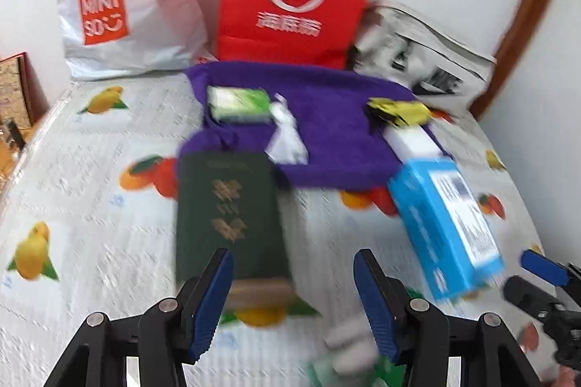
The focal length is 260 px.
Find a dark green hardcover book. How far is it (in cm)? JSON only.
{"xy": [229, 215], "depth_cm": 17.8}
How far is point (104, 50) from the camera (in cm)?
26.5
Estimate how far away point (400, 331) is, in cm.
6.6
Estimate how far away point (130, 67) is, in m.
0.308
